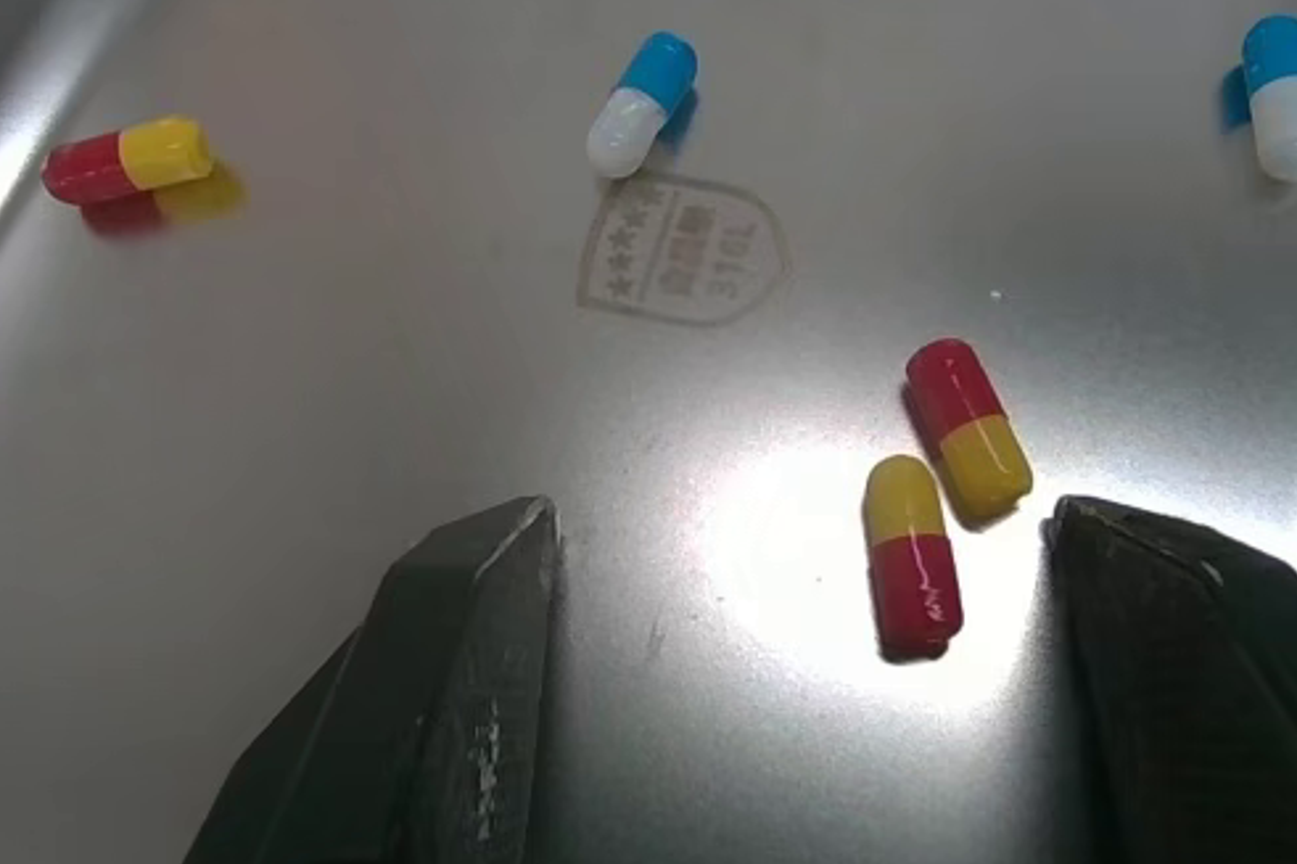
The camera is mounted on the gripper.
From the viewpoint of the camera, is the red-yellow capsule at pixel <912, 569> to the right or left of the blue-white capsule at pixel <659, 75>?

right

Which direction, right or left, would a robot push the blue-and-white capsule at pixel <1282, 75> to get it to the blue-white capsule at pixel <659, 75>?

left

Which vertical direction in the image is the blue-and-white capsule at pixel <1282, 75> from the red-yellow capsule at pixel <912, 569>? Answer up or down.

up

